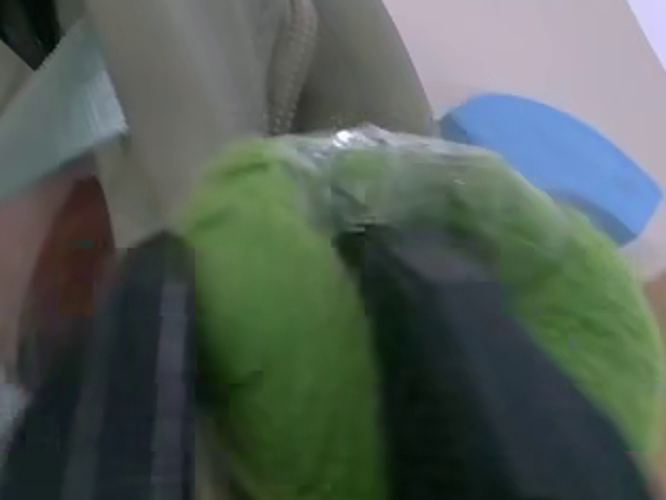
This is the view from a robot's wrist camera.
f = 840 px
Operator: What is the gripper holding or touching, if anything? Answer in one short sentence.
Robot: The gripper's dark fingers are at a soft-looking green item with shiny clear plastic on it.
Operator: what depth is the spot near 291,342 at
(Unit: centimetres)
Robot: 8.5
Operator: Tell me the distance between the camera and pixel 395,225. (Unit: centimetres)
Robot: 9.7
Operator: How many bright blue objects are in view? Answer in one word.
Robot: One
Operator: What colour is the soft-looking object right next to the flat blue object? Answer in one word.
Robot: Green
